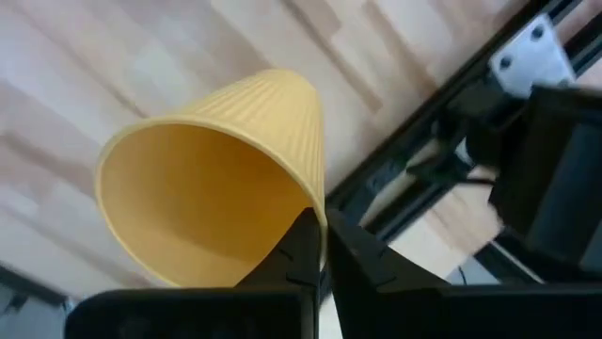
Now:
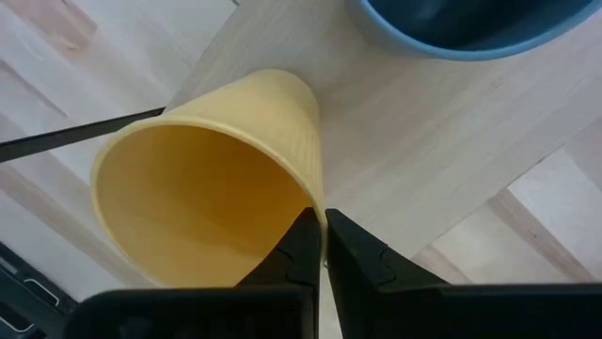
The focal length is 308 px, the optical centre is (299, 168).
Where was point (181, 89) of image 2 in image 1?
out of view
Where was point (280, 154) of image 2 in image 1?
moved
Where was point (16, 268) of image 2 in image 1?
out of view
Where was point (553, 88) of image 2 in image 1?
out of view
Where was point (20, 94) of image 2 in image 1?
out of view
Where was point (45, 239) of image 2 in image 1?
out of view
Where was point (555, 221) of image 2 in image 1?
out of view
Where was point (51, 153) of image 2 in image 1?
out of view
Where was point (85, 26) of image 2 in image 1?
out of view
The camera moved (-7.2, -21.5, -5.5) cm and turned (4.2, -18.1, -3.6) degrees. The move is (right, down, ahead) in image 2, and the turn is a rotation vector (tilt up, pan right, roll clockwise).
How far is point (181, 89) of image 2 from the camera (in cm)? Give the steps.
Match in image 1: out of view, so can't triangulate
Depth by eye: about 20.4 cm
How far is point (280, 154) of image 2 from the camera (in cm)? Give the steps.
Match in image 1: it moved, so can't triangulate
Depth by eye: about 8.9 cm
